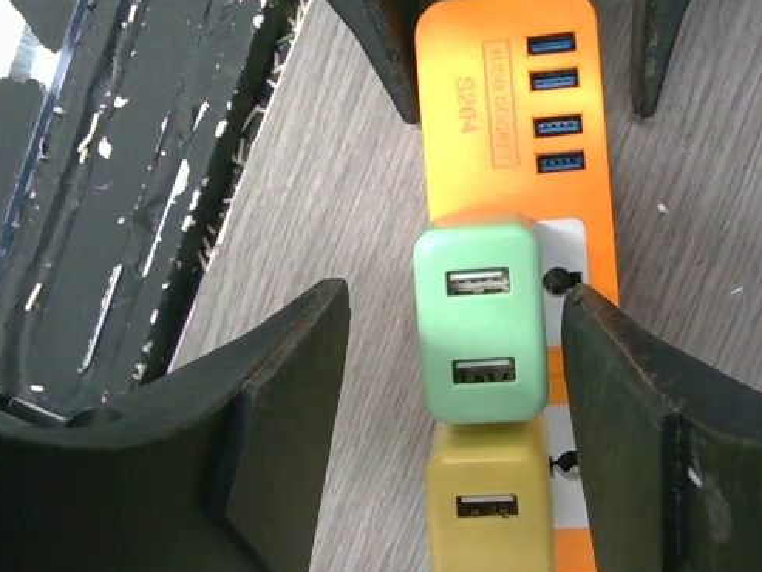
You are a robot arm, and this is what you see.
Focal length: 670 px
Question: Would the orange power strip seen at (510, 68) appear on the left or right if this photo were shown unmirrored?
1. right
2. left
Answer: 1. right

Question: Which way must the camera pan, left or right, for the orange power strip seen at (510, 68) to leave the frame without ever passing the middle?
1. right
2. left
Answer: 2. left

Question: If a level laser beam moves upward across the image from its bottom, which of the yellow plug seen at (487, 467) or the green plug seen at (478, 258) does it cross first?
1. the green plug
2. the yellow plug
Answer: 2. the yellow plug

